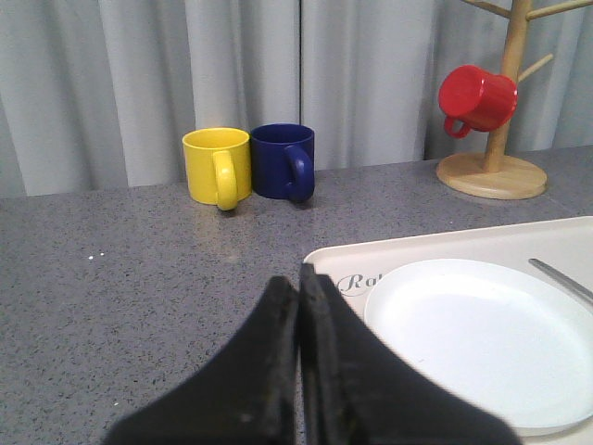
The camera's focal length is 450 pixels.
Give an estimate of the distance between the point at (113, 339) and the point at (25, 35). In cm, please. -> 41
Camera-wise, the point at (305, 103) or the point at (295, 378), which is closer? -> point at (295, 378)
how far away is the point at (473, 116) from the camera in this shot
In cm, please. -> 56
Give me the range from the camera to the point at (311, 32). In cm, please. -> 61
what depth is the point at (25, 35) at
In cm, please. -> 57
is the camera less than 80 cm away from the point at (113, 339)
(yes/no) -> yes
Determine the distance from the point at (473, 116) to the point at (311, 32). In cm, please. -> 24
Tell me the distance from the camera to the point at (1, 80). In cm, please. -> 57
